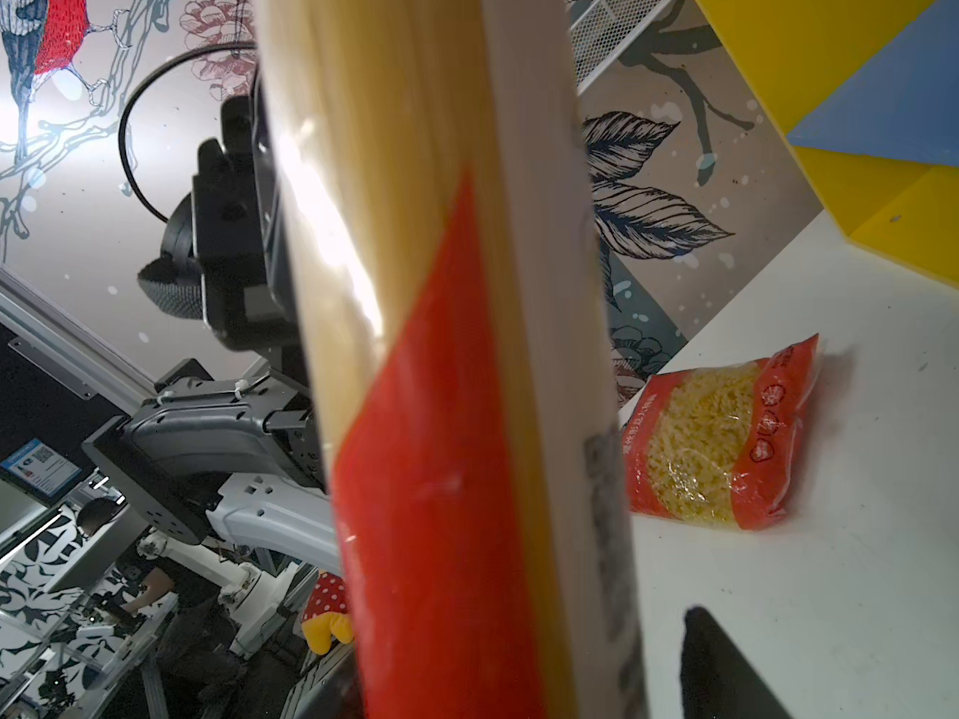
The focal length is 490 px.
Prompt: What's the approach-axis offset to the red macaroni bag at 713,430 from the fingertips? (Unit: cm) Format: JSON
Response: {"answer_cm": 30.2}

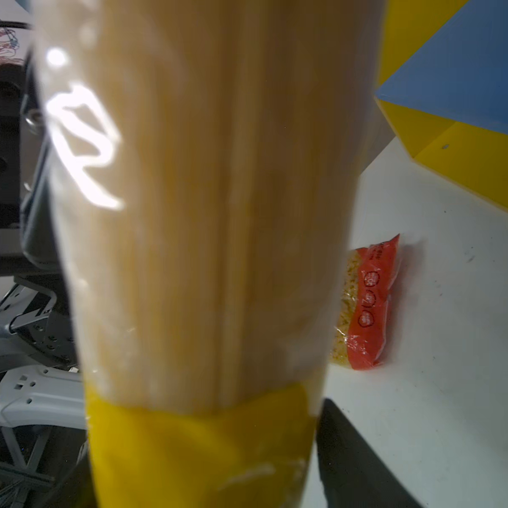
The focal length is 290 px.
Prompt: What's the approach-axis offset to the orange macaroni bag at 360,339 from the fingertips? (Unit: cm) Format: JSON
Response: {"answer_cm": 19.5}

